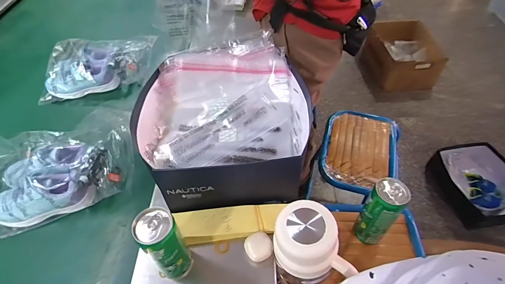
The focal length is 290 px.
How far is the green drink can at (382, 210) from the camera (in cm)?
53.2
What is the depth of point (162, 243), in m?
0.429
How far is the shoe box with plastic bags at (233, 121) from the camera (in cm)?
62.3
